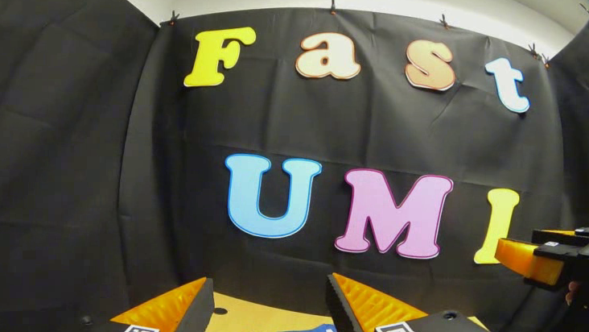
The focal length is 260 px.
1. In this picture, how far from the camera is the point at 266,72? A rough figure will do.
~92 centimetres
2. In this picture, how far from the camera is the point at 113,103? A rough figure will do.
~80 centimetres
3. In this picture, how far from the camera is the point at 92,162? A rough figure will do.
~73 centimetres
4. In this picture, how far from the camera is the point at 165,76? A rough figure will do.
~98 centimetres
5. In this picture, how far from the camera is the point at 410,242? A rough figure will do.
~75 centimetres
